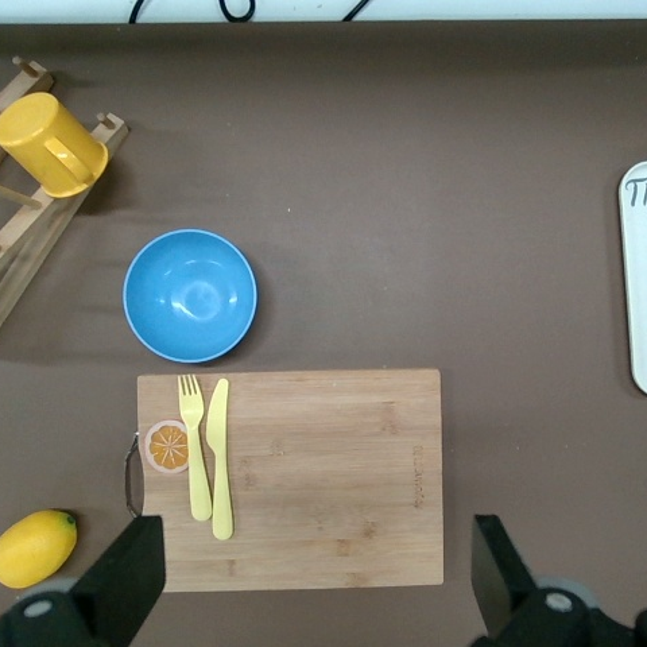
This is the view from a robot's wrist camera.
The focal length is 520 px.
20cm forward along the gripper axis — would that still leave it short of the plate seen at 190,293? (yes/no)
yes
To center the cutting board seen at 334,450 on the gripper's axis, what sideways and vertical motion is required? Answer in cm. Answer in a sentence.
The alignment correction needed for the cutting board seen at 334,450 in the gripper frame is 0.9cm left and 10.5cm down.
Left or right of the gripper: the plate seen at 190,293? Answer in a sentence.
In this image, the plate seen at 190,293 sits on the gripper's left.
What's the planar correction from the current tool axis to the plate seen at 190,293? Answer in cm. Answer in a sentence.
The sideways and vertical offset from the gripper's axis to the plate seen at 190,293 is 16.6cm left and 6.6cm up.
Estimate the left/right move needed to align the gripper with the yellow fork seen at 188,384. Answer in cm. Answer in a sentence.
Taken left-right from the claw, the yellow fork seen at 188,384 is located 16.7cm left.
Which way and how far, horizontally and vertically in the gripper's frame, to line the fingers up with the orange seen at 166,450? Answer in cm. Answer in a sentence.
The alignment correction needed for the orange seen at 166,450 in the gripper frame is 19.1cm left and 10.4cm down.
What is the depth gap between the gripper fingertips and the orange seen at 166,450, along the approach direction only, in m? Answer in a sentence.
The forward offset of the orange seen at 166,450 from the gripper's fingertips along the approach axis is 0.390m.
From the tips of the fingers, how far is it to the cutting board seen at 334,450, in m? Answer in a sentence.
The gap from the gripper tips to the cutting board seen at 334,450 is around 0.409m.
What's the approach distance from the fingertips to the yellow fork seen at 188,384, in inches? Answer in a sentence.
The yellow fork seen at 188,384 lies ahead of the gripper tips, along the gripper axis, by 15.6in.
